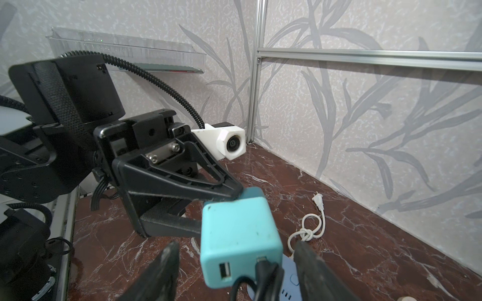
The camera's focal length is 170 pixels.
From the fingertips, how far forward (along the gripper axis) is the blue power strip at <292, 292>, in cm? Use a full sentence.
The remaining forward travel before the fingers are even with the blue power strip at <292, 292> is 10.0 cm.
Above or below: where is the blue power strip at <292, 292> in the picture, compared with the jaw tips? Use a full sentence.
The blue power strip at <292, 292> appears below the jaw tips in the picture.
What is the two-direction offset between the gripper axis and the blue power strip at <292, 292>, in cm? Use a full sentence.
Aligning the claw with the blue power strip at <292, 292> in the gripper frame takes 10.4 cm right and 25.4 cm down.
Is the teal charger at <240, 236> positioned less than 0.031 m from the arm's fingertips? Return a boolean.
True
